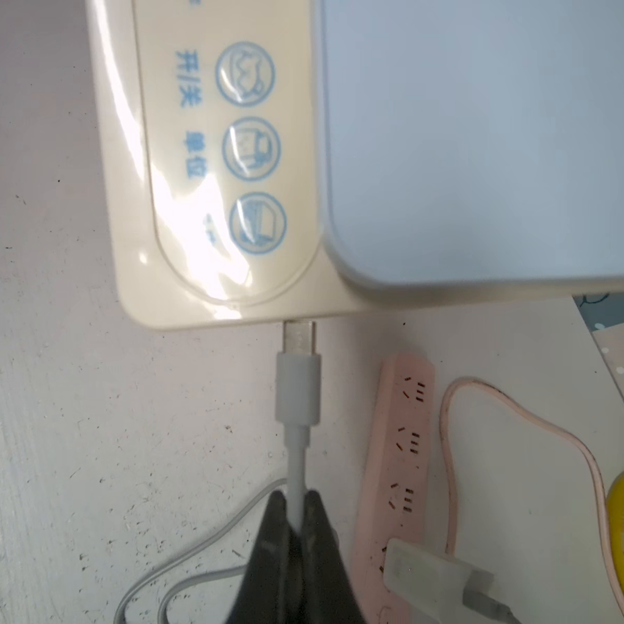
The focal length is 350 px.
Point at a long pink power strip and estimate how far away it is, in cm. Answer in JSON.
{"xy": [394, 484], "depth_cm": 28.2}
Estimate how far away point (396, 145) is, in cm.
7.6
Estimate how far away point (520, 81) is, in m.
0.076
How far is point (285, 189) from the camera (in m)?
0.080
